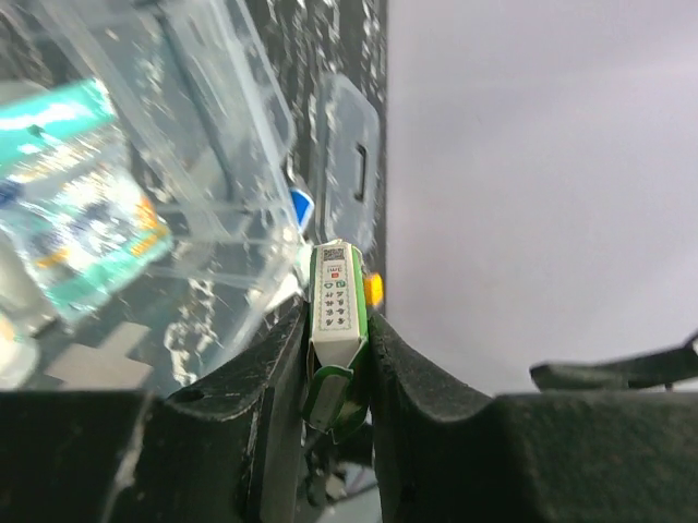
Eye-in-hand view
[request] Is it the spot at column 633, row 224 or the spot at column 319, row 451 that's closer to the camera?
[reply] The spot at column 319, row 451 is closer to the camera.
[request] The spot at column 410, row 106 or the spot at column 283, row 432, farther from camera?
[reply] The spot at column 410, row 106 is farther.
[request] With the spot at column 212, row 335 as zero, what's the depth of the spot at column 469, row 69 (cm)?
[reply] The spot at column 469, row 69 is farther by 38.0 cm.
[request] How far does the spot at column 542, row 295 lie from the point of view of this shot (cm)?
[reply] Close to 75.6 cm.
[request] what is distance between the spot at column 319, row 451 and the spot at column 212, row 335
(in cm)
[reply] About 30.0 cm, straight-line.
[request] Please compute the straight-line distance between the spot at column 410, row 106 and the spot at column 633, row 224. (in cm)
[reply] That's roughly 42.7 cm.
